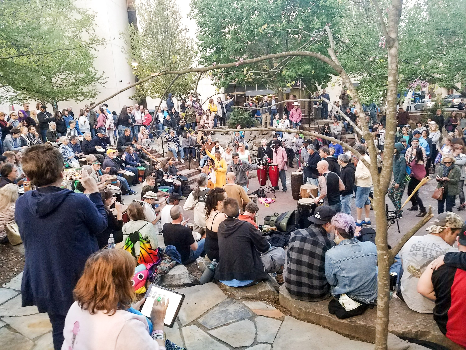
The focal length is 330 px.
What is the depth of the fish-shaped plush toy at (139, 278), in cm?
405.1
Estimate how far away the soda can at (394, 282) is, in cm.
382.2
